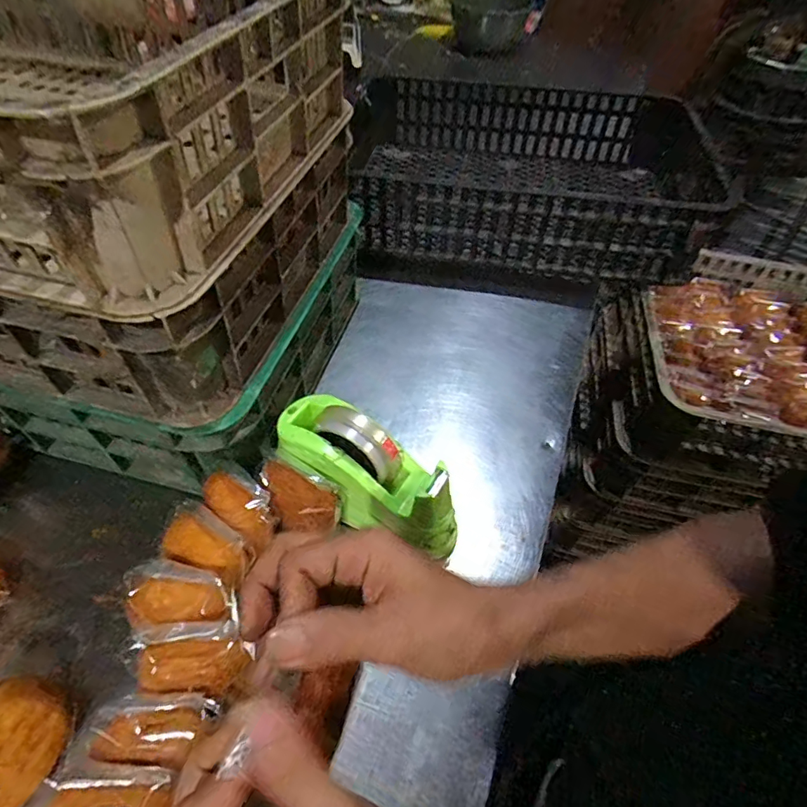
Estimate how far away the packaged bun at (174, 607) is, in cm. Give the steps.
Edge pixels: (124, 602), (237, 602)
Actual span ≈ 9.1 cm
Apparent span = 237 - 124 = 113 px
Focal length ≈ 500 px
Depth = focal length · actual span / apparent span = 500 · 9.1 / 113 = 40.3 cm
